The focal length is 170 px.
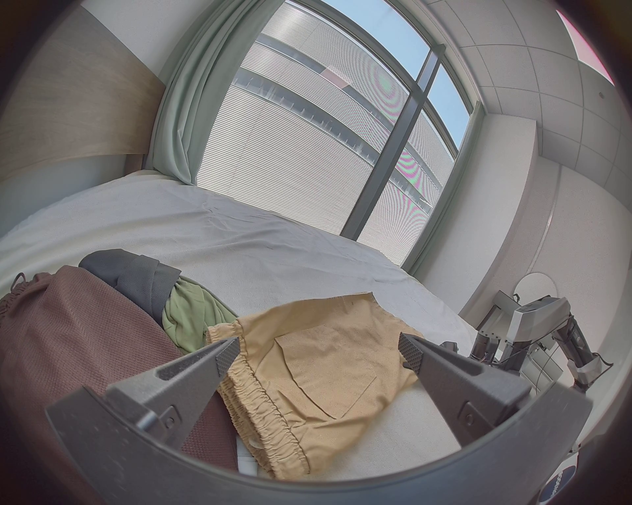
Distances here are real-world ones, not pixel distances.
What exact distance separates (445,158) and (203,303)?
2.57m

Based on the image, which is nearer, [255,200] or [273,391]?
[273,391]

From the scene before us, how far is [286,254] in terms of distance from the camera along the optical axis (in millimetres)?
548

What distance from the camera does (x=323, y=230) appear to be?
1.26 metres

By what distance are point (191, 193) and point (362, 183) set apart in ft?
4.29

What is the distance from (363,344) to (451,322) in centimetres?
74.2

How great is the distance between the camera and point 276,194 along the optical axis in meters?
1.14

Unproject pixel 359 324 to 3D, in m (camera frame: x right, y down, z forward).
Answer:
(0.090, 0.146, 0.328)

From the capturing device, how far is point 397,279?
93.1 cm

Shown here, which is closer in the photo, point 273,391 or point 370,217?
point 273,391

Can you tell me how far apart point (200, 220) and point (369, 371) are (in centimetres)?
56.3

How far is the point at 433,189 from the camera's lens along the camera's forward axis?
172.5 cm

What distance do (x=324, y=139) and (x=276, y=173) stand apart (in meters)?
0.44

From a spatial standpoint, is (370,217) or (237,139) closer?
(237,139)

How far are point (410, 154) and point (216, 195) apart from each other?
1710 millimetres

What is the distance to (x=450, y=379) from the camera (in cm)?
4.4

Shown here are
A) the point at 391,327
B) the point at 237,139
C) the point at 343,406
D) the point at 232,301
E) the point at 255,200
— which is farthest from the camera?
the point at 255,200

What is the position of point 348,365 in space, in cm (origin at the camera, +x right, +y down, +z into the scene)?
(4.7, 16.3, 21.7)

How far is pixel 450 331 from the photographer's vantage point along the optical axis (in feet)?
1.86

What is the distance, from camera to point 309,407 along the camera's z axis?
0.13 metres

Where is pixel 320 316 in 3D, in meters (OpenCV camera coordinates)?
(0.008, 0.107, 0.277)

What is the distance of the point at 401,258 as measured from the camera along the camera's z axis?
1992mm

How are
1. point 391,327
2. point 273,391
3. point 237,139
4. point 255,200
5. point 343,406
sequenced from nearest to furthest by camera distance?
point 273,391 < point 343,406 < point 391,327 < point 237,139 < point 255,200
